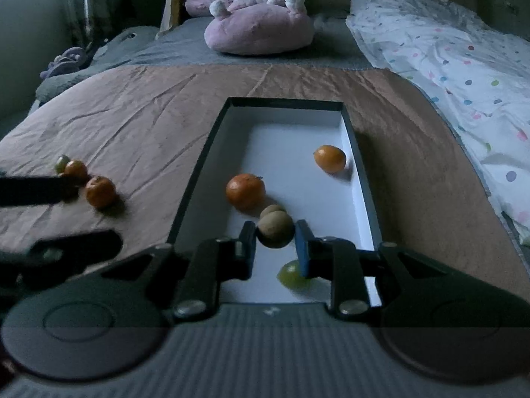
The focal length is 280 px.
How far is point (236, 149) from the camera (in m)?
0.37
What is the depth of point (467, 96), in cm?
45.4
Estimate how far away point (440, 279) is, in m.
0.06
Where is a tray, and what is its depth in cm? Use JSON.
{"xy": [191, 188], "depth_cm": 26.0}
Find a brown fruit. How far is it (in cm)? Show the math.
Pixel: (275, 232)
Edges: (275, 210), (275, 247)
Apparent size = 247 - 210 = 37 px
True size ~ 1.9 cm
Distance from the camera = focal length * true size / apparent size = 280 * 1.9 / 37 = 14.4 cm
